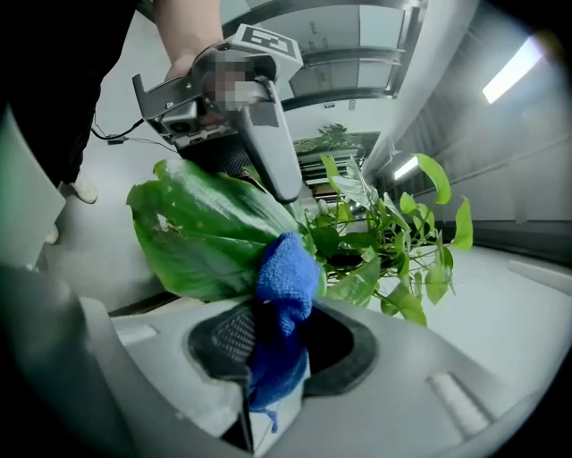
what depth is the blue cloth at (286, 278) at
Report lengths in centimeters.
8 cm or so.

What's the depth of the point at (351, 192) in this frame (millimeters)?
I'd estimate 244 mm.

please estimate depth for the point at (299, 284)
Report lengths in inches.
I'd say 3 in.

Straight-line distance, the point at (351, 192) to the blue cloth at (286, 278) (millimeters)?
About 232 mm apart.

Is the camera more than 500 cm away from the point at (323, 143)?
no

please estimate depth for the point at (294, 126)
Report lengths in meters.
Approximately 2.55 m.

